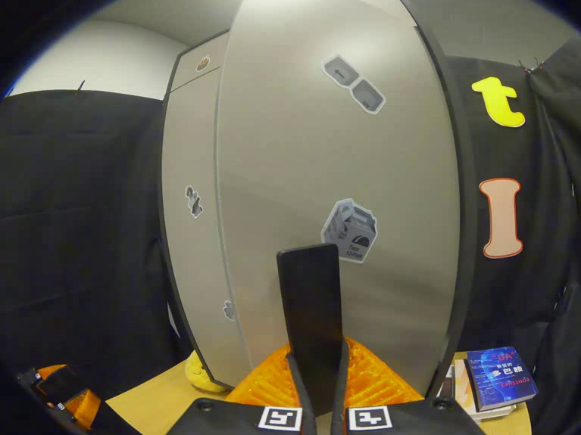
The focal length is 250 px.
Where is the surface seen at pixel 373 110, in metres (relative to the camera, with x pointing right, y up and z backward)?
(0.062, 0.098, -0.168)

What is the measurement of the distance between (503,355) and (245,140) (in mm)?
638

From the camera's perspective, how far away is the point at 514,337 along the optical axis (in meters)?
0.438

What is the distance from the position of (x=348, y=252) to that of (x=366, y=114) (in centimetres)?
12.3

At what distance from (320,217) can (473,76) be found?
0.837 meters

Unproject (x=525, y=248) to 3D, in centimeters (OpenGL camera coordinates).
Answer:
(67.4, -8.4, -45.6)

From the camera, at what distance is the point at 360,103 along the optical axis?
170 millimetres

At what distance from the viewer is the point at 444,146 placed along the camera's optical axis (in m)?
0.156

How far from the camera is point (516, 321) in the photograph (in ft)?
1.462

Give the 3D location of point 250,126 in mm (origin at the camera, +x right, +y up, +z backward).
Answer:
(-36, 89, -197)

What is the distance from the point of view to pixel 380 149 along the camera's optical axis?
0.169m

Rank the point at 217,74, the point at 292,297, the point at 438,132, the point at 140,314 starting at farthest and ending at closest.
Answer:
the point at 140,314 > the point at 217,74 > the point at 438,132 > the point at 292,297

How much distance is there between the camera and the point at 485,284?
522 mm

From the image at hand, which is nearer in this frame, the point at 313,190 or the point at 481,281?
the point at 313,190

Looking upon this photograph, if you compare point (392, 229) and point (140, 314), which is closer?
point (392, 229)

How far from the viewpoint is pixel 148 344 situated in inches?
28.81

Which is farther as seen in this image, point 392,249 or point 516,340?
point 516,340

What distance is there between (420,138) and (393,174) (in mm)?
41

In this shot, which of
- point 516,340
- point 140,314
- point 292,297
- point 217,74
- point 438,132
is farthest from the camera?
point 140,314

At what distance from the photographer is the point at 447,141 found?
0.508 feet

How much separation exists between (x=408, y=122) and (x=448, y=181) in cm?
6.2

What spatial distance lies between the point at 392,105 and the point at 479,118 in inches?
25.19

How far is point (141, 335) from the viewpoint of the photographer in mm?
713
